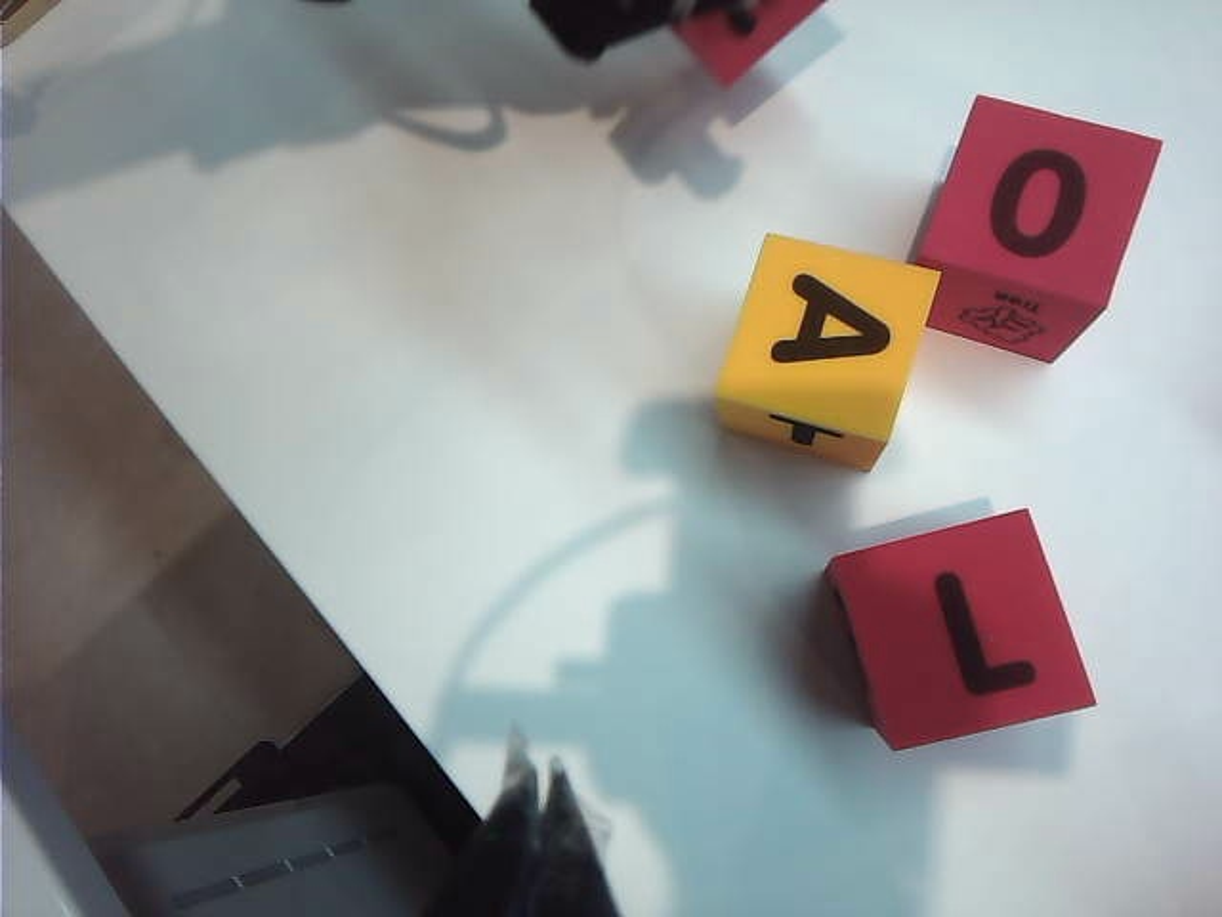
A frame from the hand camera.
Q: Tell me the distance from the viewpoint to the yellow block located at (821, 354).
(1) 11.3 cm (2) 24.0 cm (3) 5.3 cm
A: (2) 24.0 cm
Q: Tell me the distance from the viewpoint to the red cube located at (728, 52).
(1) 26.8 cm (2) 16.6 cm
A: (1) 26.8 cm
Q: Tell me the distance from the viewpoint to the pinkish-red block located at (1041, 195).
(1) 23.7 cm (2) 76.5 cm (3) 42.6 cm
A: (1) 23.7 cm
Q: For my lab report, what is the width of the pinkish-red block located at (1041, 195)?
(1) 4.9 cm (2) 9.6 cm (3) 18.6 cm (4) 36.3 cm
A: (1) 4.9 cm
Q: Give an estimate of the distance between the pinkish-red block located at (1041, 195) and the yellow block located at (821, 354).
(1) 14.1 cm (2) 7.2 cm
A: (2) 7.2 cm
